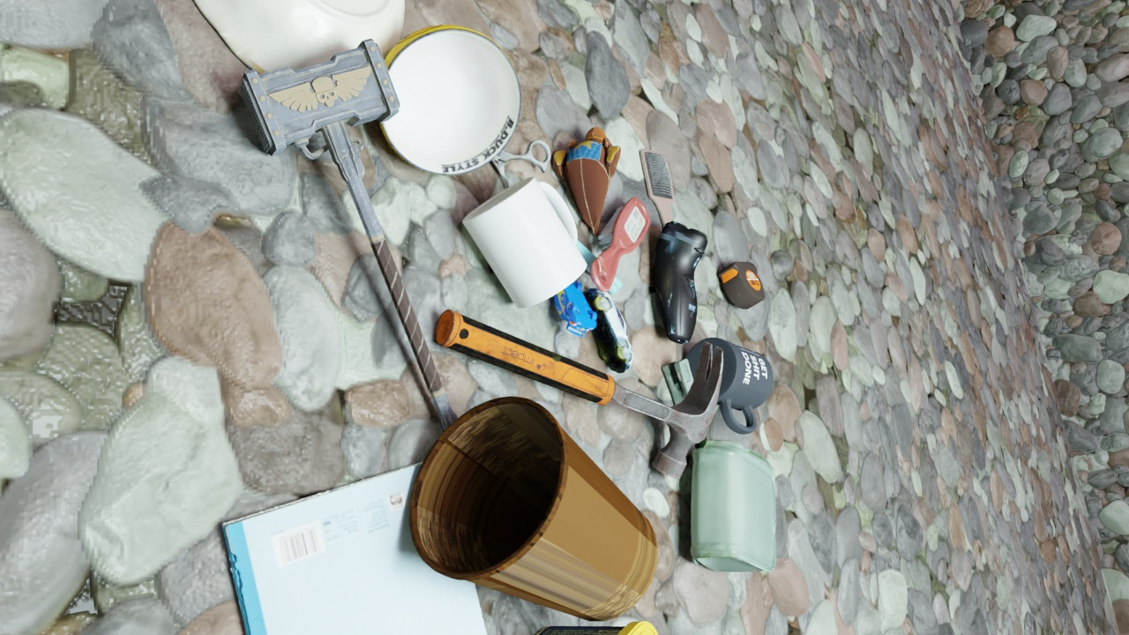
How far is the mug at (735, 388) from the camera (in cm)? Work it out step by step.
Opposite edges: (690, 348), (756, 427)
True size across the view ≈ 11.5 cm
Size in pixels = sqrt((756 - 690)^2 + (427 - 348)^2) = 103 px
Focal length ≈ 810 px
Distance from the camera = focal length * true size / size in pixels = 810 * 11.5 / 103 = 90.4 cm
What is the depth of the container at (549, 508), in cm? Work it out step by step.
Opposite edges: (412, 481), (657, 558)
True size across the view ≈ 19.4 cm
Size in pixels = sqrt((657 - 412)^2 + (558 - 481)^2) = 257 px
Distance from the camera = focal length * true size / size in pixels = 810 * 19.4 / 257 = 61.1 cm
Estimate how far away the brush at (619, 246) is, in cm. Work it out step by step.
Opposite edges: (643, 204), (595, 286)
True size across the view ≈ 9.8 cm
Size in pixels = sqrt((643 - 595)^2 + (286 - 204)^2) = 95 px
Distance from the camera = focal length * true size / size in pixels = 810 * 9.8 / 95 = 83.6 cm
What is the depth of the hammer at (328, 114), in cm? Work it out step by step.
Opposite edges: (330, 59), (446, 427)
True size across the view ≈ 28.9 cm
Size in pixels = sqrt((446 - 330)^2 + (427 - 59)^2) = 386 px
Distance from the camera = focal length * true size / size in pixels = 810 * 28.9 / 386 = 60.6 cm
